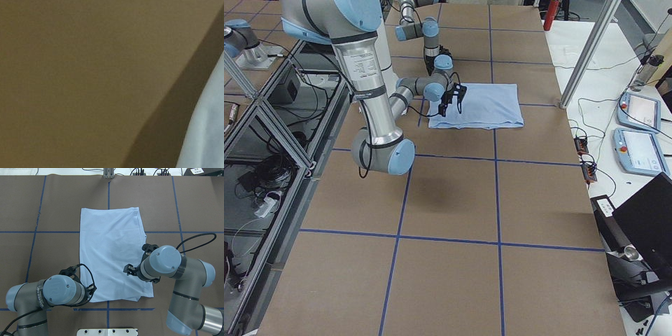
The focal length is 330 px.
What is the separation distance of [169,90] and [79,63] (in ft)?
0.16

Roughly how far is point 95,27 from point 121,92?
3.6 centimetres

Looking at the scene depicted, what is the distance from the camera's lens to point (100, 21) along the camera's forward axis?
0.585 ft

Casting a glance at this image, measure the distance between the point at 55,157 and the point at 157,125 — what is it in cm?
5.6

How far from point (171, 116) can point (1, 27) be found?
0.10 m

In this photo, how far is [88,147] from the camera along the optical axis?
178mm

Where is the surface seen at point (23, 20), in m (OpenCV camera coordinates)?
(-0.044, -0.032, 0.179)

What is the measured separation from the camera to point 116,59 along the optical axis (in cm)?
17.8

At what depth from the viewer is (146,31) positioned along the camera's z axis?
7.00 inches

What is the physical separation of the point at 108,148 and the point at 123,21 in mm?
68

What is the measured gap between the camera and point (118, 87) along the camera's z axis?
178mm

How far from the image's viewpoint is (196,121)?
173mm

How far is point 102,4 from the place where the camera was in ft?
0.59

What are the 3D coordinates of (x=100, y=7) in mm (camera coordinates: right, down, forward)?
(-5, -40, 179)

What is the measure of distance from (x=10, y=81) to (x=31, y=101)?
0.01 meters

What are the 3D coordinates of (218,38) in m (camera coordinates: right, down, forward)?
(0.057, -0.025, 0.177)

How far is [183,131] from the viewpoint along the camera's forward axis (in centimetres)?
17.6

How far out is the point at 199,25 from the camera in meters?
0.18
